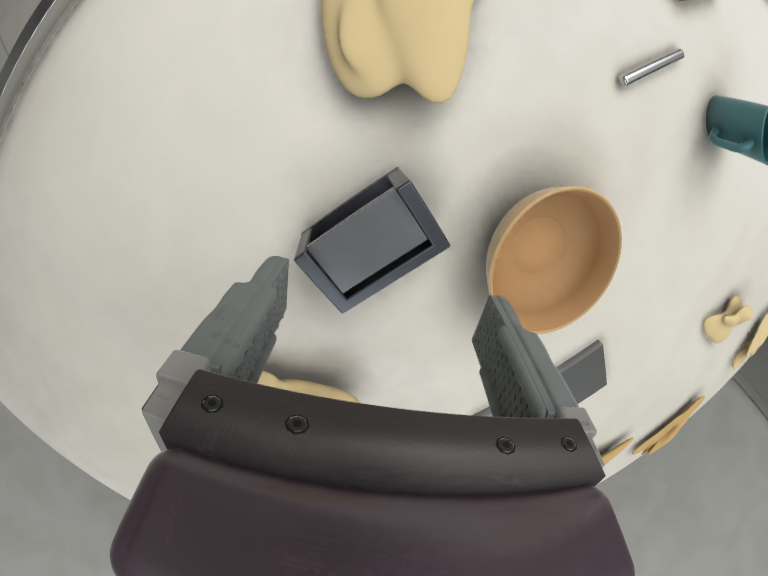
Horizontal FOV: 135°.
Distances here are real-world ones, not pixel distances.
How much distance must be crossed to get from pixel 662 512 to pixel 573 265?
2838mm

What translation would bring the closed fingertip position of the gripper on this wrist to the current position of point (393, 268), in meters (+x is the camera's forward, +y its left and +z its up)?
(0.088, -0.006, 0.021)

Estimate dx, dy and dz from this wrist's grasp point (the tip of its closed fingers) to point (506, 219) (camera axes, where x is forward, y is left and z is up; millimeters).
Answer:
(96, -99, 63)

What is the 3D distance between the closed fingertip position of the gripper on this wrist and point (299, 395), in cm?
9.3

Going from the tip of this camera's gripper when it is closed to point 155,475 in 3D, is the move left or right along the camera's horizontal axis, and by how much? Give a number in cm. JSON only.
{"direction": "left", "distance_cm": 3.9}

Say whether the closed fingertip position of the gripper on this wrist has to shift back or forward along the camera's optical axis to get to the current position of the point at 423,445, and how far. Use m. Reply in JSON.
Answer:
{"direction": "back", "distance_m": 0.095}

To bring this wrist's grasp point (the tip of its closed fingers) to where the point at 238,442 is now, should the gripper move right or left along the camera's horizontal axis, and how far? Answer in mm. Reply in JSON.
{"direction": "left", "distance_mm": 27}

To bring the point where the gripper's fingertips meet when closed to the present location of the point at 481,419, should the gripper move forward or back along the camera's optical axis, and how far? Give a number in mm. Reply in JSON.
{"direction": "back", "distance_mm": 87}

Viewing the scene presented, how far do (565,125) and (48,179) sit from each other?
0.52 m

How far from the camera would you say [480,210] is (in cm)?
28.1

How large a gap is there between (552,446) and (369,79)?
8.95 inches

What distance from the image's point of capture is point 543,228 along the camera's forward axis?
0.29 meters

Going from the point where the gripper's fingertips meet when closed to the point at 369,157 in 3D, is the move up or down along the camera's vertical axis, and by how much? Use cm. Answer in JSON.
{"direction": "up", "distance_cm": 11.1}

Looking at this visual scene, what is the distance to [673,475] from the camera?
1.55m

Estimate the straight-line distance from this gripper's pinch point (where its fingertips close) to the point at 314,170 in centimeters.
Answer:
15.0

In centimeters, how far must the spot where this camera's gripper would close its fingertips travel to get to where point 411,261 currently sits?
9.1

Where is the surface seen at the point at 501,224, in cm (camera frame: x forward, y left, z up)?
(25.5, -9.7, 5.3)

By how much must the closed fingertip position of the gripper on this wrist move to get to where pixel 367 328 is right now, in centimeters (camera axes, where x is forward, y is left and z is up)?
(18.1, 1.8, -3.5)

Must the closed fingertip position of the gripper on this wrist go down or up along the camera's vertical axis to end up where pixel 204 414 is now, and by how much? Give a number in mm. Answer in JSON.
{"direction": "down", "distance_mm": 18}

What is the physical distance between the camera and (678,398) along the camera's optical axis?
603mm
